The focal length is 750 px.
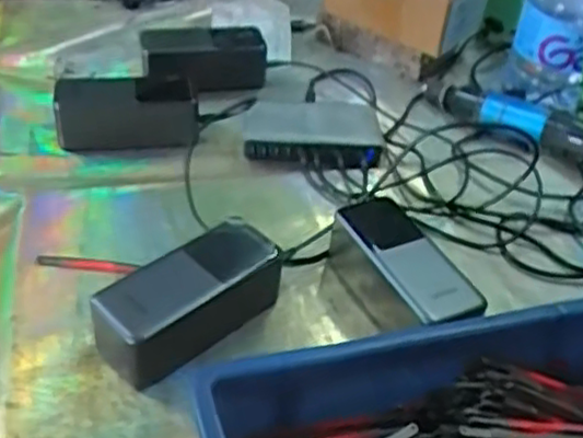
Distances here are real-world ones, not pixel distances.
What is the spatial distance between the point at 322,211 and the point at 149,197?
0.147 metres

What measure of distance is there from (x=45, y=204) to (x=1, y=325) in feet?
0.390

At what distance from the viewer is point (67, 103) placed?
2.217 ft

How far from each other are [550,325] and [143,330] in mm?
252

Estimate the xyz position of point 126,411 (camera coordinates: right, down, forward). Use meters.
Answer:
(-0.104, 0.121, 0.477)

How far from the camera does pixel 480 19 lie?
873mm

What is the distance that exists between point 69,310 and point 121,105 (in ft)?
0.771

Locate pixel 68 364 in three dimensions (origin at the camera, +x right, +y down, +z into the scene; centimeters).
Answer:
(-14.6, 9.5, 49.4)

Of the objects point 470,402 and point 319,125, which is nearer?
point 470,402

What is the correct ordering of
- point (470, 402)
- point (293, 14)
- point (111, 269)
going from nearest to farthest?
1. point (470, 402)
2. point (111, 269)
3. point (293, 14)

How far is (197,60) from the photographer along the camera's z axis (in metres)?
0.746

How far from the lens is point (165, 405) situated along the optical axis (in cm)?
48.2

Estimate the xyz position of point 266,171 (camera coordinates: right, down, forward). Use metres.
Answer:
(-0.023, -0.043, 0.678)

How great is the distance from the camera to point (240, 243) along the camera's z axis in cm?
52.7

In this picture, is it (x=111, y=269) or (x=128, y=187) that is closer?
(x=111, y=269)

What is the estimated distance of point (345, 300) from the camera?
1.828ft

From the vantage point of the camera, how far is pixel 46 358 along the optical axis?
0.494 metres

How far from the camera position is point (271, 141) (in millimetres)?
685

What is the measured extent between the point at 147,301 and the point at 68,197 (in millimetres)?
177

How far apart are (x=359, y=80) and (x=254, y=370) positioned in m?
0.473

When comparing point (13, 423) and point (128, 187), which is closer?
point (13, 423)

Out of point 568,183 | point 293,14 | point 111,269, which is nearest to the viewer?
point 111,269

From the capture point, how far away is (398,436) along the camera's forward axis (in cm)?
43.4
